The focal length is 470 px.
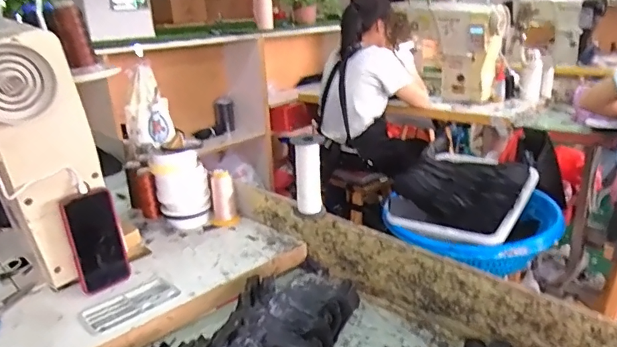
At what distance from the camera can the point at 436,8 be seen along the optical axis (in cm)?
196.7

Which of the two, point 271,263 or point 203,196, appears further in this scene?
point 203,196

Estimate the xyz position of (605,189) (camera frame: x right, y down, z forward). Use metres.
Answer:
(1.256, 0.066, 1.990)

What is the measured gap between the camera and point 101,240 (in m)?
0.79

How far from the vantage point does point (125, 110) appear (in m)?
1.87

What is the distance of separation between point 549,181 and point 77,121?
159.5cm

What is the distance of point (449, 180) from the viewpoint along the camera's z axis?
1.52 meters

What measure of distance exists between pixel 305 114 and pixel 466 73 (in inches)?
34.85

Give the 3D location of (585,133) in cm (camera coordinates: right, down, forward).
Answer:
(98.9, -14.3, 167.9)

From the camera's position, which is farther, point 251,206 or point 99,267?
point 251,206

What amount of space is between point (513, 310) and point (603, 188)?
5.564 ft

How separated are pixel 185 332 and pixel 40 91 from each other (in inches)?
16.40

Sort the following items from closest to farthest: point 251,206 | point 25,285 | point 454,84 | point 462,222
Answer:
1. point 25,285
2. point 251,206
3. point 462,222
4. point 454,84

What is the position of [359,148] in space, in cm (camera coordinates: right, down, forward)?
(22.1, -10.8, 204.7)

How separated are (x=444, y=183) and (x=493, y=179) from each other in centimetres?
15.1

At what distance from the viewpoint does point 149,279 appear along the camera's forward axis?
2.674ft

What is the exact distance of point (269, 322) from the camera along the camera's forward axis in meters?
0.66

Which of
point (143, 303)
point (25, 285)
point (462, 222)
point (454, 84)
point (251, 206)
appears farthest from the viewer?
point (454, 84)

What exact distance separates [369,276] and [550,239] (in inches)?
31.01

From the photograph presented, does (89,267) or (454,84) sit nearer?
(89,267)

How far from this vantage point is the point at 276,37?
8.055 feet

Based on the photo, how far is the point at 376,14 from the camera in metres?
1.97

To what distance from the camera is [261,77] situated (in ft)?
7.60
